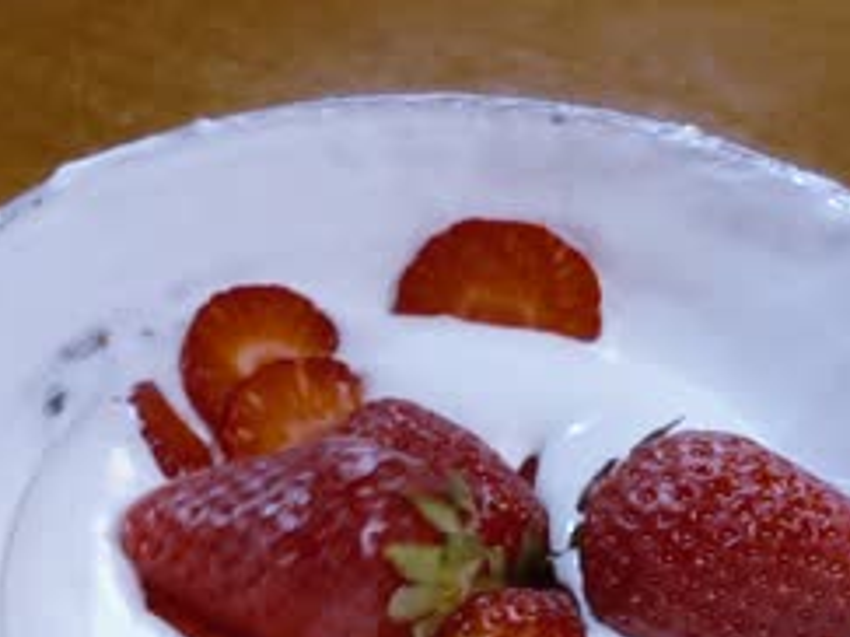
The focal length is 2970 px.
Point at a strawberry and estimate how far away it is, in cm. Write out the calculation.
Position in the image: (309, 554)
Edges: (127, 554), (498, 554)
Span in the image = 498 - 127 = 371 px
True span ≈ 4.4 cm
Depth = focal length × true span / span in the image = 2970 × 4.4 / 371 = 35.2 cm
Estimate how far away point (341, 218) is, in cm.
42.4
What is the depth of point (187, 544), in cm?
36.0
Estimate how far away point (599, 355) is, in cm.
41.4
